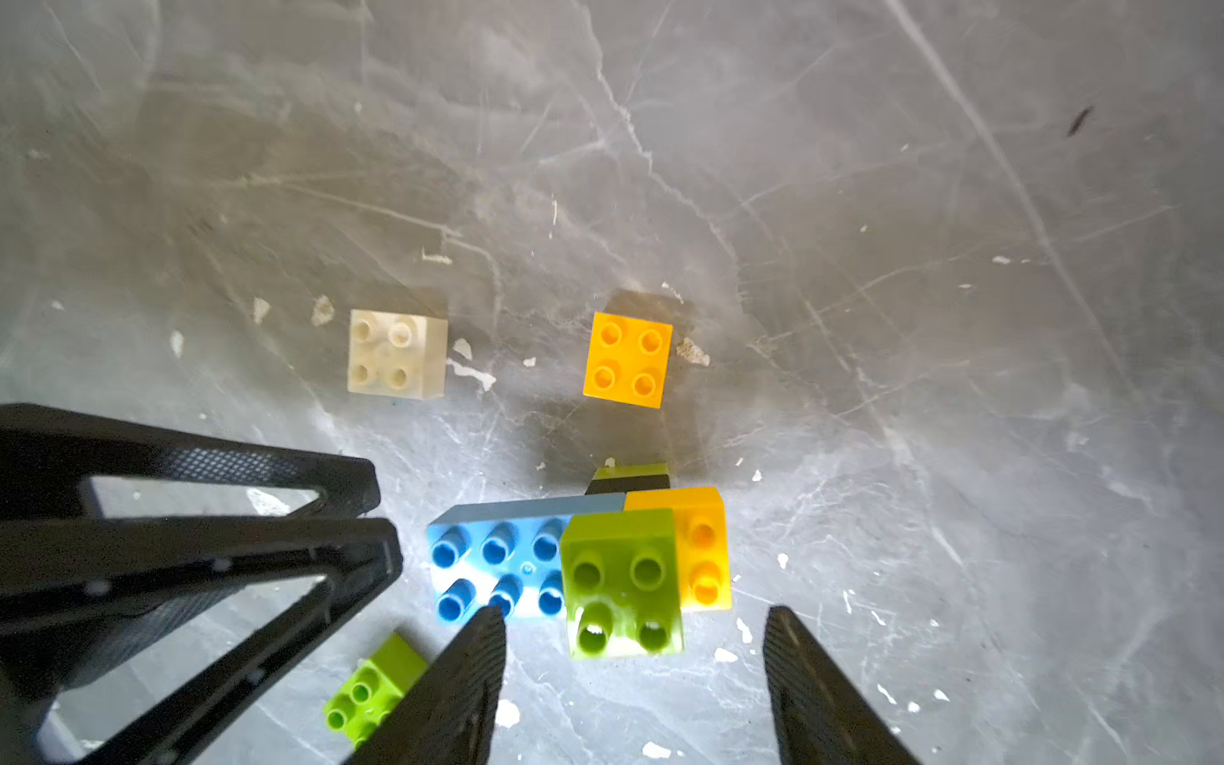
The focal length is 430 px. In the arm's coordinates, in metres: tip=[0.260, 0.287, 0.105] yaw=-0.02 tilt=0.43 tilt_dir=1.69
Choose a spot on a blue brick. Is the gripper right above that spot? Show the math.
Blue brick: at (495, 543)
Going straight down, the gripper lands at: (635, 587)
Offset right in the picture ≈ -0.046 m
Offset up in the picture ≈ 0.001 m
Picture right, in the arm's axes = (cos(yaw), sin(yaw)) = (cos(-0.02), sin(-0.02)) = (1.000, -0.020)
Picture up, in the arm's axes = (-sin(yaw), cos(yaw)) = (0.020, 1.000)
Move = offset right × picture right + offset up × picture up = -0.046 × (1.000, -0.020) + 0.001 × (0.020, 1.000) = (-0.046, 0.002) m
New position = tip + move = (0.260, 0.287) + (-0.046, 0.002) = (0.214, 0.289) m
Distance to move = √((-0.046)² + 0.002²) = 0.046 m
Lined up (within 0.02 m)? 0.046 ≥ 0.02, so no
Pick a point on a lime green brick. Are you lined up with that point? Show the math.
Lime green brick: at (618, 548)
Going straight down, the gripper lands at: (635, 587)
Offset right in the picture ≈ -0.004 m
Offset up in the picture ≈ 0.010 m
Picture right, in the arm's axes = (cos(yaw), sin(yaw)) = (cos(-0.02), sin(-0.02)) = (1.000, -0.020)
Picture up, in the arm's axes = (-sin(yaw), cos(yaw)) = (0.020, 1.000)
Move = offset right × picture right + offset up × picture up = -0.004 × (1.000, -0.020) + 0.010 × (0.020, 1.000) = (-0.004, 0.010) m
New position = tip + move = (0.260, 0.287) + (-0.004, 0.010) = (0.256, 0.297) m
Distance to move = √((-0.004)² + 0.010²) = 0.011 m
Lined up (within 0.02 m)? 0.011 < 0.02, so yes
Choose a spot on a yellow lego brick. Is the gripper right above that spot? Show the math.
Yellow lego brick: at (631, 343)
Going straight down, the gripper lands at: (635, 587)
Offset right in the picture ≈ -0.004 m
Offset up in the picture ≈ 0.063 m
Picture right, in the arm's axes = (cos(yaw), sin(yaw)) = (cos(-0.02), sin(-0.02)) = (1.000, -0.020)
Picture up, in the arm's axes = (-sin(yaw), cos(yaw)) = (0.020, 1.000)
Move = offset right × picture right + offset up × picture up = -0.004 × (1.000, -0.020) + 0.063 × (0.020, 1.000) = (-0.003, 0.063) m
New position = tip + move = (0.260, 0.287) + (-0.003, 0.063) = (0.257, 0.350) m
Distance to move = √((-0.003)² + 0.063²) = 0.063 m
Lined up (within 0.02 m)? 0.063 ≥ 0.02, so no
